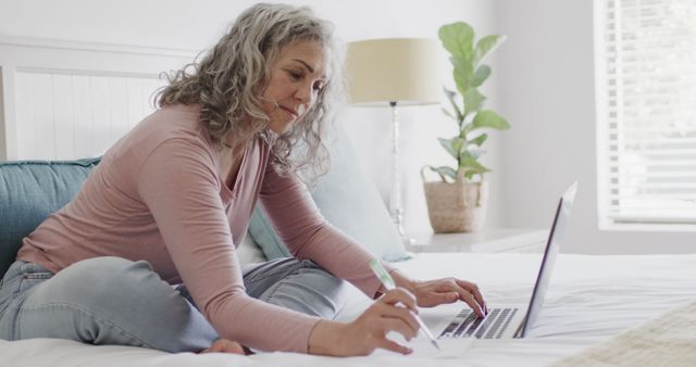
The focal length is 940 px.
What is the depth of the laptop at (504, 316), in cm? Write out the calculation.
Endpoints: (577, 184), (440, 338)
Actual size ~ 33.4 cm
Size in the image = sqrt((577 - 440)**2 + (338 - 184)**2) = 206 px
Depth = focal length * actual size / size in the image = 940 * 33.4 / 206 = 152.4 cm
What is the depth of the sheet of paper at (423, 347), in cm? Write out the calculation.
Endpoints: (376, 350), (465, 353)
Actual size ~ 12.5 cm
Size in the image = sqrt((465 - 376)**2 + (353 - 350)**2) = 89 px
Depth = focal length * actual size / size in the image = 940 * 12.5 / 89 = 132.0 cm
